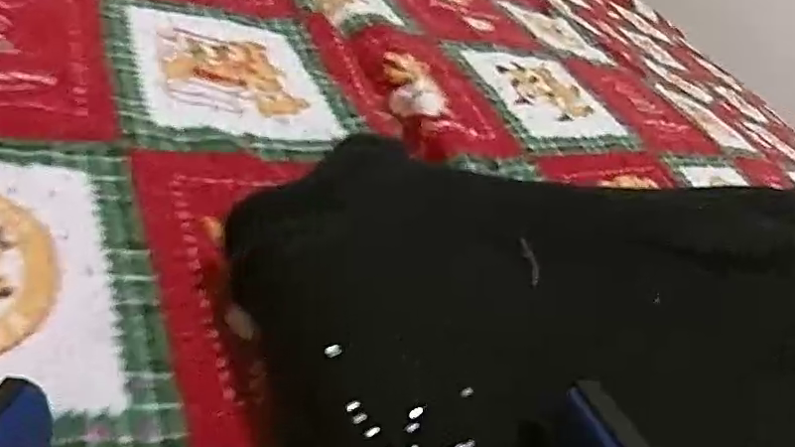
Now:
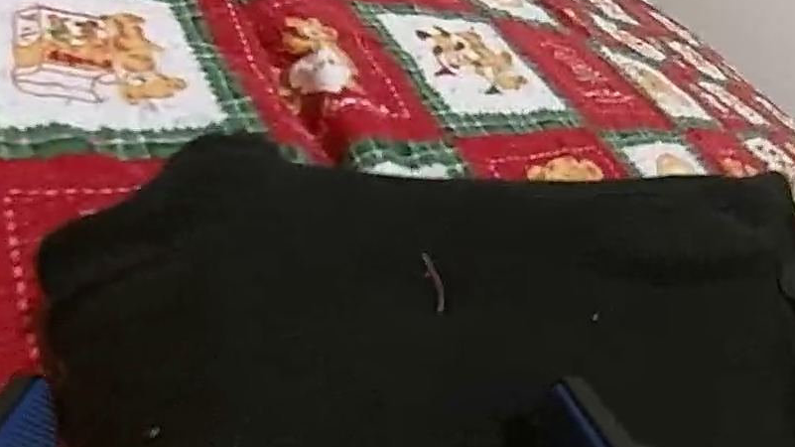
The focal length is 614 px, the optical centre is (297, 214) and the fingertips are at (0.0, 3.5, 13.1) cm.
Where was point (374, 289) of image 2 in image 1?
[490, 257]
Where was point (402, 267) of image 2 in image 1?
[505, 247]
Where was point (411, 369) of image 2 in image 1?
[522, 316]
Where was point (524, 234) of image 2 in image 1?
[602, 225]
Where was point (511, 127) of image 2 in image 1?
[582, 149]
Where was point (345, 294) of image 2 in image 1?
[469, 259]
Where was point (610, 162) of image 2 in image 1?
[668, 180]
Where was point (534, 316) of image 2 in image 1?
[612, 287]
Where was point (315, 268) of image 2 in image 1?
[445, 239]
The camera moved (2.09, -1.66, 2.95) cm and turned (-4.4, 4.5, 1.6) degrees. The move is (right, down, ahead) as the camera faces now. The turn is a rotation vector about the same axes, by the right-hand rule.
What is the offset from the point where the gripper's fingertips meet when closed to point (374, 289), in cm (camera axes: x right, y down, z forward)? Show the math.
In image 1: (490, 257)
Lens distortion: small
Without the rotation = (490, 257) rotated by (4.4, -4.5, -1.6) degrees = (438, 205)
Disparity in y = 205 - 289 = -84 px
Pixels from centre = 205 - 214 = -9 px
Depth = (focal length * move down - pixels from centre * move ahead) / disparity = (614 * (-1.66) - (-9) * 2.95) / (-84) = (-1019.24 - (-26.55)) / (-84) = -992.69 / (-84) = 11.8 cm
Right of the camera = (x - centre x) * depth / focal length = (374 - 297) * 11.8 / 614 = 1.5 cm
Down from the camera = (y - centre y) * depth / focal length = (289 - 214) * 11.8 / 614 = 1.4 cm
From the fingertips = (right, down, depth) - fingertips = (1.5, 1.4, 11.8) - (0.0, 3.5, 13.1) = (1.5, -2.1, -1.3) cm
Between the fingers? no
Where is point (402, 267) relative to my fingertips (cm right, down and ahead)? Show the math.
In image 1: (505, 247)
Lens distortion: small
Without the rotation = (505, 247) rotated by (4.4, -4.5, -1.6) degrees = (453, 195)
Disparity in y = 195 - 267 = -72 px
Pixels from centre = 195 - 214 = -19 px
Depth = (focal length * move down - pixels from centre * move ahead) / disparity = (614 * (-1.66) - (-19) * 2.95) / (-72) = (-1019.24 - (-56.05)) / (-72) = -963.19 / (-72) = 13.4 cm
Right of the camera = (x - centre x) * depth / focal length = (402 - 297) * 13.4 / 614 = 2.3 cm
Down from the camera = (y - centre y) * depth / focal length = (267 - 214) * 13.4 / 614 = 1.2 cm
From the fingertips = (right, down, depth) - fingertips = (2.3, 1.2, 13.4) - (0.0, 3.5, 13.1) = (2.3, -2.3, 0.3) cm
Between the fingers? no
